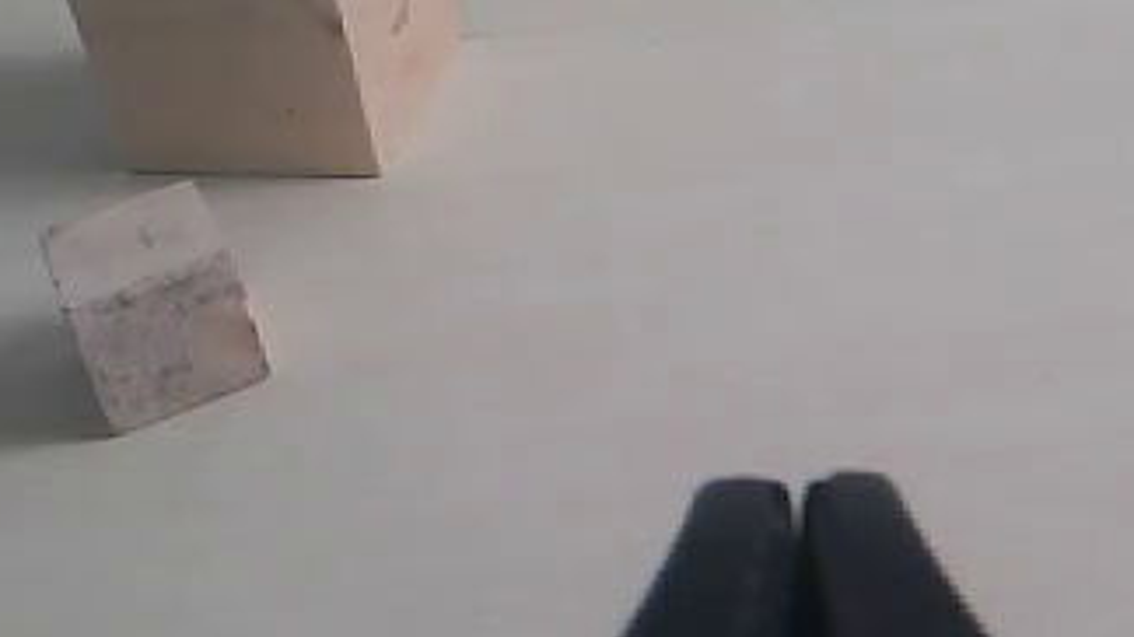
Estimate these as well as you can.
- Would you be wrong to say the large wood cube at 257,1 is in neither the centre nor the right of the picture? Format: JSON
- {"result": "no"}
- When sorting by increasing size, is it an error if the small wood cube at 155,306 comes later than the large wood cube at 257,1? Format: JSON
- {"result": "yes"}
